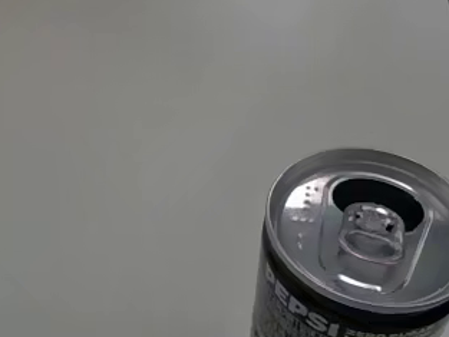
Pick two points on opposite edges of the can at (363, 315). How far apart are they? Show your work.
Real size ≈ 4.9 cm
Edges: (254, 302), (445, 325)
Apparent size = √((445 - 254)² + (325 - 302)²) = 192 px
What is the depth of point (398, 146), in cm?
32.4
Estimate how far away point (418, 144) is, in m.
0.328
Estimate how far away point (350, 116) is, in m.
0.339
